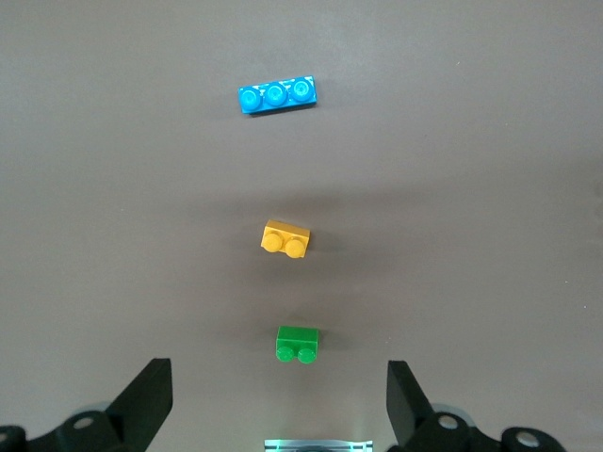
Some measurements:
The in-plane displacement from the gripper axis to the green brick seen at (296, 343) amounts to 3 mm left and 143 mm down.
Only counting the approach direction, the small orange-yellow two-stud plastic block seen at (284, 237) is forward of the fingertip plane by 339 mm.
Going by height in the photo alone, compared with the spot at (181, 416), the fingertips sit higher.
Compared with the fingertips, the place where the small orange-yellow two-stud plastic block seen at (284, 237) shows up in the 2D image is higher.
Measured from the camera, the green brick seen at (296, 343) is 552 mm away.
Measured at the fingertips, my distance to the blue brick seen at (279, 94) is 353 mm.
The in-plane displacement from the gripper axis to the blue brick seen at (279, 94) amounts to 20 mm left and 200 mm up.
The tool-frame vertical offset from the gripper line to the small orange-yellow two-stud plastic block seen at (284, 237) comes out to 22 mm up.
